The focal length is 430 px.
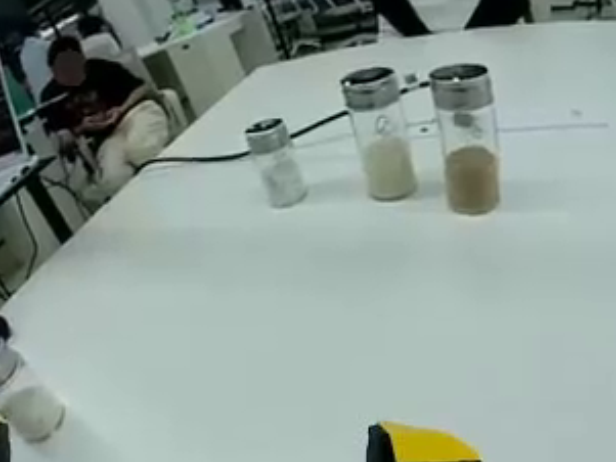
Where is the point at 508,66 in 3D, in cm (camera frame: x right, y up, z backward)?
(38.0, 28.5, -68.1)

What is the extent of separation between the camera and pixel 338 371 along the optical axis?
283mm

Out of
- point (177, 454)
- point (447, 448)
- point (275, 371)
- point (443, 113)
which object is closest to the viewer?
point (447, 448)

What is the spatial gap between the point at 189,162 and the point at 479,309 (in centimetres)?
53.9

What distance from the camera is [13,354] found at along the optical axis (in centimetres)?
25.3

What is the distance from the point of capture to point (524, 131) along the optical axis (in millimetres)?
482

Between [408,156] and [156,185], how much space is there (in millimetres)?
414

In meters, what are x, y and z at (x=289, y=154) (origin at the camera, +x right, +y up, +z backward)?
(-0.018, 0.082, -0.458)

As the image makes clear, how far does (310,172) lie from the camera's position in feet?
1.773

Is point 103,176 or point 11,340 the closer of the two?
point 11,340

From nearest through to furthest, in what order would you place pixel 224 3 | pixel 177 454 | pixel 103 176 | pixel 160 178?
1. pixel 177 454
2. pixel 160 178
3. pixel 103 176
4. pixel 224 3

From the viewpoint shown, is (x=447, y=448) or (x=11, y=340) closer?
(x=447, y=448)

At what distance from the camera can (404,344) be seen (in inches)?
11.29

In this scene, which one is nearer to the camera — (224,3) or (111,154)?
(111,154)

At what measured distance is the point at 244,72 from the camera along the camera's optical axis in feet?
12.208

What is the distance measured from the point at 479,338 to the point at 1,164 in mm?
713

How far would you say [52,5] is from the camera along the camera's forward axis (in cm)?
437.6

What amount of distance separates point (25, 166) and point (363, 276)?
0.528 metres

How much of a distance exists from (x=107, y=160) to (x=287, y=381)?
1.931 m

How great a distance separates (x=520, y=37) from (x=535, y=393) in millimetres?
864

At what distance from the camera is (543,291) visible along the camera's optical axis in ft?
0.941

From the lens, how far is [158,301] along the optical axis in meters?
0.396

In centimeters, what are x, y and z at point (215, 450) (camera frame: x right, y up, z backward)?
(-5.2, -14.1, -24.6)
